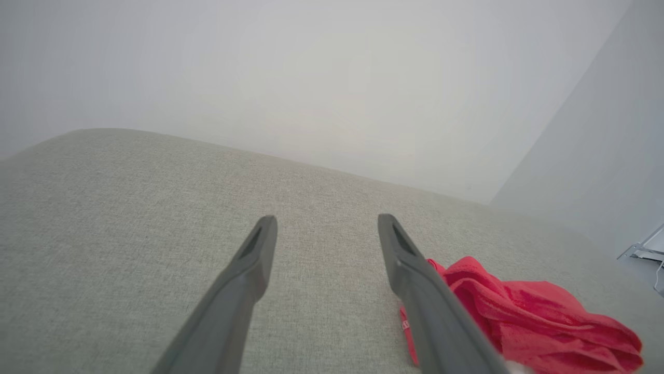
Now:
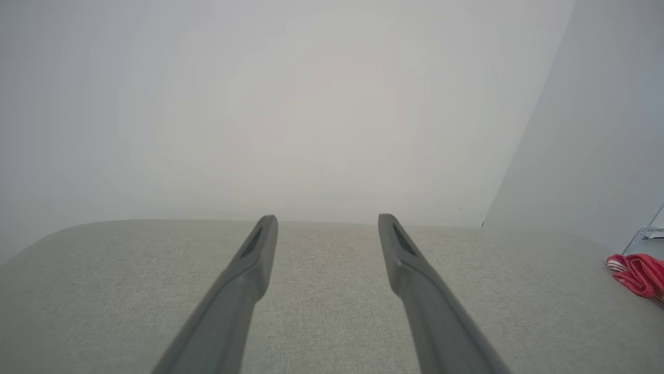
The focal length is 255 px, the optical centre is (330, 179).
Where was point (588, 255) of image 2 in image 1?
[586, 244]
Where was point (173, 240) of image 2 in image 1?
[197, 154]
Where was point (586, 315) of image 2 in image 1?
[576, 290]
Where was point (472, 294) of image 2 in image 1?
[475, 251]
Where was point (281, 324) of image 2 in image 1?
[299, 239]
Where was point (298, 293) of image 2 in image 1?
[315, 218]
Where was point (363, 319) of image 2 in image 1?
[374, 249]
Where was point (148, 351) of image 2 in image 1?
[174, 239]
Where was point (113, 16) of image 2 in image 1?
out of view
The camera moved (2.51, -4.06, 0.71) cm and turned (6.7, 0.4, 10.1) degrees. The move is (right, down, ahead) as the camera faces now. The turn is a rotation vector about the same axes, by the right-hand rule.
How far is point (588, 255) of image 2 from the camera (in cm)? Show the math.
Same point in image 1: (586, 244)
Lens distortion: too large to triangulate
Estimated depth ≈ 37.3 cm
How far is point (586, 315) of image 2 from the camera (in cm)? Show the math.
Same point in image 1: (576, 290)
Lens distortion: too large to triangulate
Estimated depth ≈ 26.6 cm
